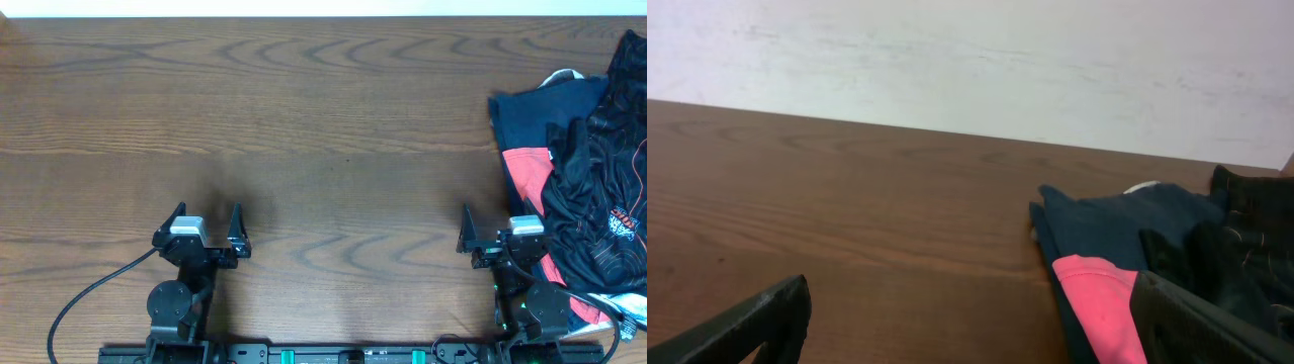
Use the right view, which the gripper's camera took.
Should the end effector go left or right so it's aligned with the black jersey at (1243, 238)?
With the gripper as reference, the black jersey at (1243, 238) sits to the right.
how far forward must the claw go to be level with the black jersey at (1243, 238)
Looking down the gripper's axis, the fingertips are behind the black jersey at (1243, 238) by 19.3cm.
